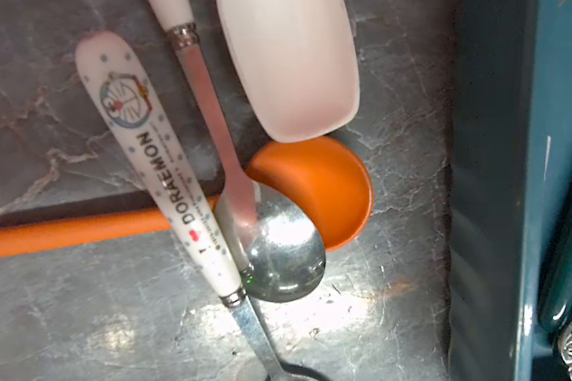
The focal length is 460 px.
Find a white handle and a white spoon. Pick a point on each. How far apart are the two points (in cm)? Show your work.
White handle: pixel (117, 83), depth ~ 12.1 cm
White spoon: pixel (284, 18), depth ~ 14.0 cm
Offset in the image plane ~ 4.8 cm
Depth offset = 14.0 - 12.1 = 1.9 cm
Distance = sqrt(offset in the image plane**2 + depth offset**2) = sqrt(4.8**2 + 1.9**2) = 5.2 cm
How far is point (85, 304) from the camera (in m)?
0.16
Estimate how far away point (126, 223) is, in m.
0.15
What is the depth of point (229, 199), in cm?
15.0
